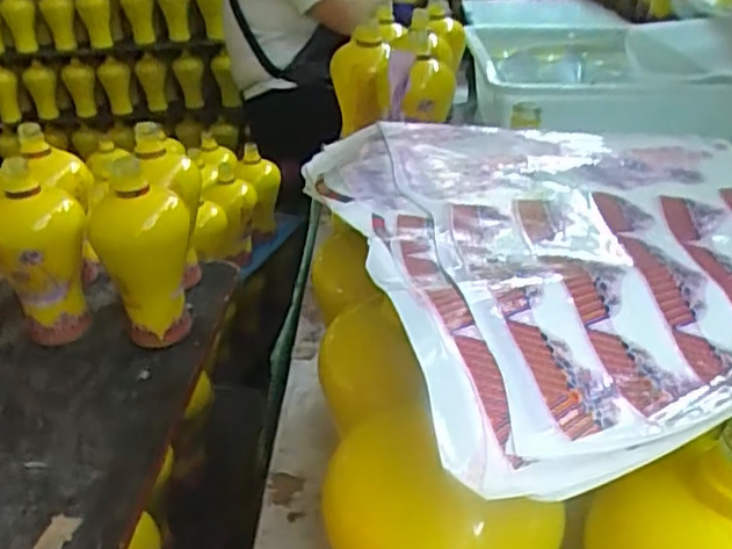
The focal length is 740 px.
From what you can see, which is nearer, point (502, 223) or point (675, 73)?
point (502, 223)

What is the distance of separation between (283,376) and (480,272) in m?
0.346

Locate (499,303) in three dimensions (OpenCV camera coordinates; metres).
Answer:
(0.065, 0.014, 0.362)

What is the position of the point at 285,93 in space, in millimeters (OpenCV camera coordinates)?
(-148, -334, 1362)

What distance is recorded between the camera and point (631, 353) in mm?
336

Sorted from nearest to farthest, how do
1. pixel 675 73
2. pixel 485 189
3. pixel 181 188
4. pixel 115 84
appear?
1. pixel 485 189
2. pixel 181 188
3. pixel 675 73
4. pixel 115 84

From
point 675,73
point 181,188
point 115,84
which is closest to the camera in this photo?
point 181,188

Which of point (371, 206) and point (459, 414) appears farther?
point (371, 206)

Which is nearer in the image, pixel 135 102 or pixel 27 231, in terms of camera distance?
pixel 27 231

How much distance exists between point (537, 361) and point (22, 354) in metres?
0.696

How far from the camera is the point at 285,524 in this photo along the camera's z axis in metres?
0.522

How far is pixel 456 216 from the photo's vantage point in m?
0.455

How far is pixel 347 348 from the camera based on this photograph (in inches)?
17.77

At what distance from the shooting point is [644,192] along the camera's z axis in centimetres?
48.4

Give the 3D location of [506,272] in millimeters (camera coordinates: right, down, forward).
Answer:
(73, -1, 389)

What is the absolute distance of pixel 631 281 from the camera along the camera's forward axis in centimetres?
37.2

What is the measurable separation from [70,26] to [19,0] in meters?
0.130

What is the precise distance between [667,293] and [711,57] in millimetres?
742

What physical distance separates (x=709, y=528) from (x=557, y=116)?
26.59 inches

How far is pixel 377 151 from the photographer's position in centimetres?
55.4

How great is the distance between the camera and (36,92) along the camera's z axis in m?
2.030

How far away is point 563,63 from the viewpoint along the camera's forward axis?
1.478m

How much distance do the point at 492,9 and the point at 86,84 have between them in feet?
4.121
